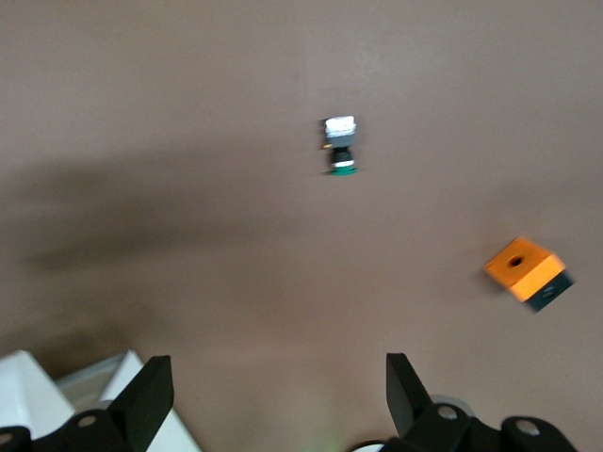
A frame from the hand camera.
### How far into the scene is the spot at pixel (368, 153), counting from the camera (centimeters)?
52.0 centimeters.

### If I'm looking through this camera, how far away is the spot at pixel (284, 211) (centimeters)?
53.9 centimeters.

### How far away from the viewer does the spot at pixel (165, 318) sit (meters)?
0.580 meters.

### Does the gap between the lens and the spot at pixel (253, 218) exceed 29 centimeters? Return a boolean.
True

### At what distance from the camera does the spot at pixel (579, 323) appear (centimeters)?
63.7 centimeters.

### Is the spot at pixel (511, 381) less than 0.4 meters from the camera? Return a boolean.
False

